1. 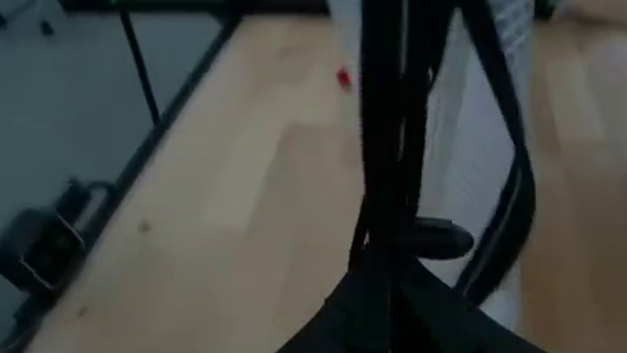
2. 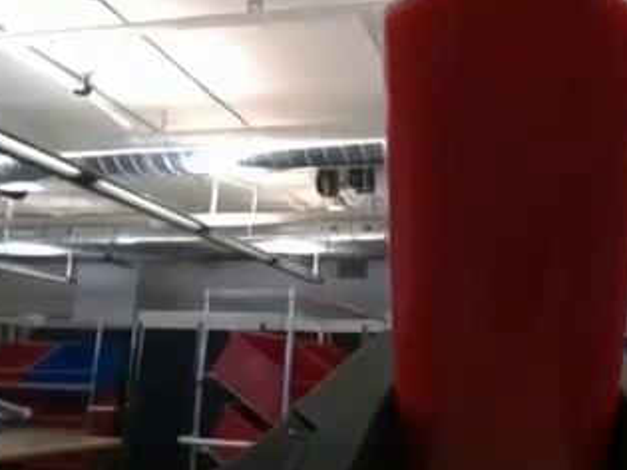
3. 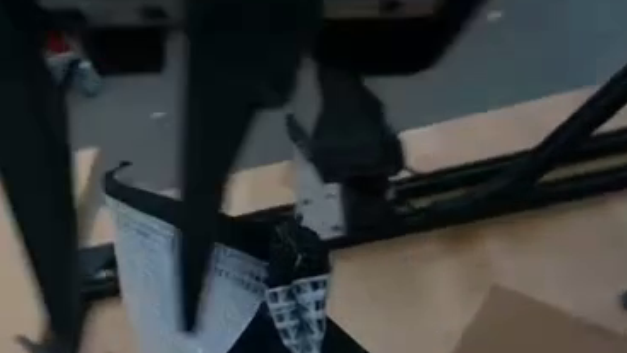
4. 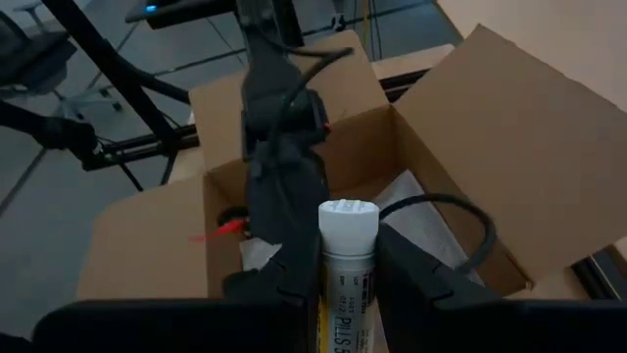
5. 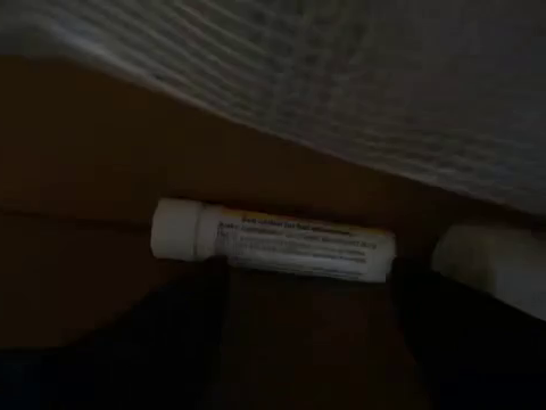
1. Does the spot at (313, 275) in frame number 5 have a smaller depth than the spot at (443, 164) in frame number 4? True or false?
True
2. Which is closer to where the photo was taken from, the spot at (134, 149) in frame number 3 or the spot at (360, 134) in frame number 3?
spot at (360, 134) in frame number 3
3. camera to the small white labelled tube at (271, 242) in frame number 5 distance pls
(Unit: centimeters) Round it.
11
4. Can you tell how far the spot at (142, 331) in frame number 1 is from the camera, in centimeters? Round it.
27
